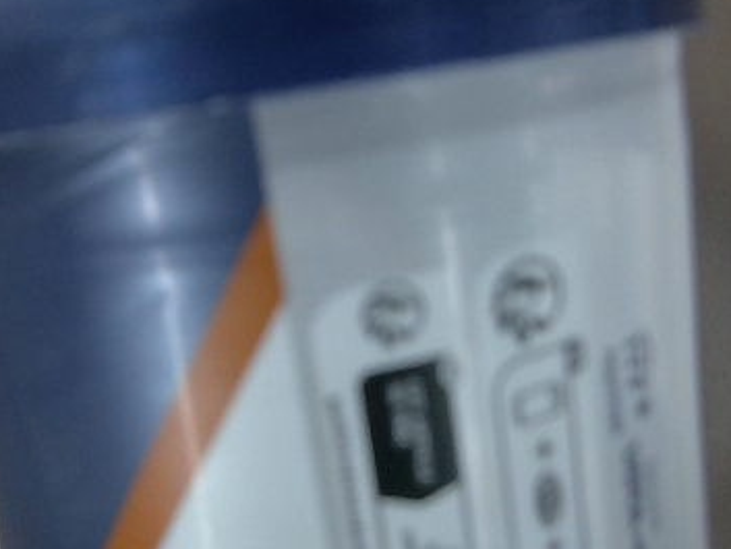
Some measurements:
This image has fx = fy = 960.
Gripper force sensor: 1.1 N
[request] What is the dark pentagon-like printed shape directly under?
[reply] A round printed symbol
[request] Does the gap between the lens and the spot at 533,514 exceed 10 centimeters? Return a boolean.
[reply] False
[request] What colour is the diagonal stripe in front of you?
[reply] The diagonal stripe is orange.
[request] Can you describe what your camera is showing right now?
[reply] I see a blurry close-up of what looks like a plastic container or package, with a dark blue band across the top. Its surface is partly blue and partly whitish-grey, with a diagonal stripe and some printed symbols and small text that are too blurry to read.
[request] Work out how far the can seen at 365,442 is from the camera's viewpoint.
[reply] It's roughly 7.1 centimeters from the lens.
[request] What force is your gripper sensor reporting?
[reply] 1.1 N
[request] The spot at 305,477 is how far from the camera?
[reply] That's 7.2 centimeters.
